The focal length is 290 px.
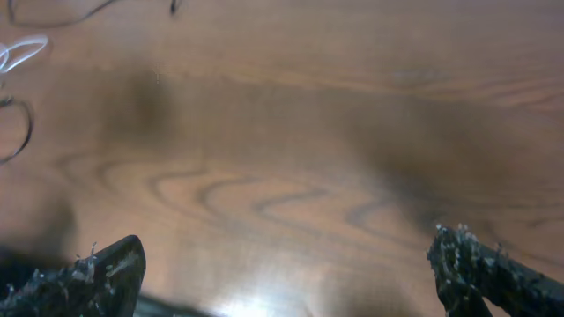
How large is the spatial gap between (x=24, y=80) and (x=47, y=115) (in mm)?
139

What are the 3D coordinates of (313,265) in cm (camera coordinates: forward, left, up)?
(39.2, -4.7, -14.9)

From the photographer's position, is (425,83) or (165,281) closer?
(165,281)

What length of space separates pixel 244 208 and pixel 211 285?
0.388ft

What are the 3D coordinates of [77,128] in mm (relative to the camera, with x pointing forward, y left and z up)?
(559, 399, 57)

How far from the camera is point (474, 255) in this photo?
74 mm

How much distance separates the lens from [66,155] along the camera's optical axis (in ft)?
1.763

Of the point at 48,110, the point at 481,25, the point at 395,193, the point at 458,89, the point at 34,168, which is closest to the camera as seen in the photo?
the point at 395,193

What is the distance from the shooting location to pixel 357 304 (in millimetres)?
365

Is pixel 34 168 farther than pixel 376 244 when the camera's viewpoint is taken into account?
Yes

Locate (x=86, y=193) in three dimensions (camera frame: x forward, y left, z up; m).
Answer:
(0.498, 0.338, -0.063)

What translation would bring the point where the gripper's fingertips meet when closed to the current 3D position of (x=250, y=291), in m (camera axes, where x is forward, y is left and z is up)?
(0.298, 0.039, -0.151)

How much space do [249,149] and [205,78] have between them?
0.596 feet

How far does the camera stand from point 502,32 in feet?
1.579

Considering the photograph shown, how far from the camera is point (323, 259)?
39.2cm

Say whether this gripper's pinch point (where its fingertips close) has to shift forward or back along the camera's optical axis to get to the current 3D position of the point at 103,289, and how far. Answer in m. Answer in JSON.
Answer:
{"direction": "back", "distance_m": 0.019}

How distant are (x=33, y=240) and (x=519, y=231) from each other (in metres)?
0.738

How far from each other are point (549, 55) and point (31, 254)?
0.902 m

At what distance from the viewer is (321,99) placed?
0.491 m

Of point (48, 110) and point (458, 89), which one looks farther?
point (48, 110)

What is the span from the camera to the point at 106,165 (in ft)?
1.684

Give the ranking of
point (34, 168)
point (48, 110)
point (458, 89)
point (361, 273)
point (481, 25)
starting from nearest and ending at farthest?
point (361, 273) → point (458, 89) → point (481, 25) → point (34, 168) → point (48, 110)

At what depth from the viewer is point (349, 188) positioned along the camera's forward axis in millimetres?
424

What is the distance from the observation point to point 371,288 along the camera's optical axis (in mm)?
369

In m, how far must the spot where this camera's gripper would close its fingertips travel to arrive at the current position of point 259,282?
0.332

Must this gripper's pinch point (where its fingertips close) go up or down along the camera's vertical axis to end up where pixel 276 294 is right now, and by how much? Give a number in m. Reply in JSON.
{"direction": "down", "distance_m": 0.151}

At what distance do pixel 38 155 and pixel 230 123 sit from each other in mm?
389
